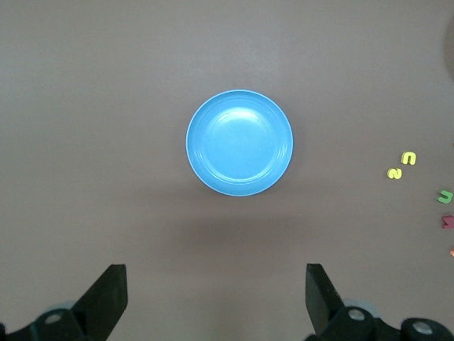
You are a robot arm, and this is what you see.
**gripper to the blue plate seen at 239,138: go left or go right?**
Right

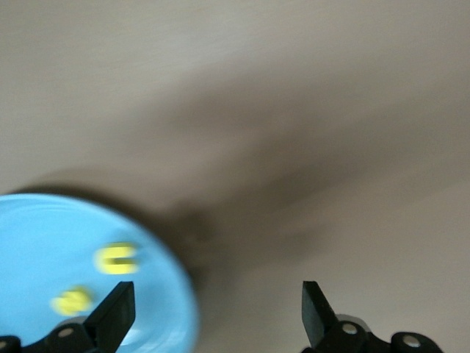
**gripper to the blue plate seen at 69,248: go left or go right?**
Left

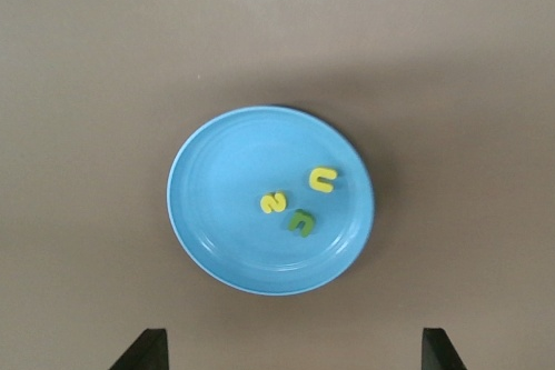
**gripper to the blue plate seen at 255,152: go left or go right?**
Left

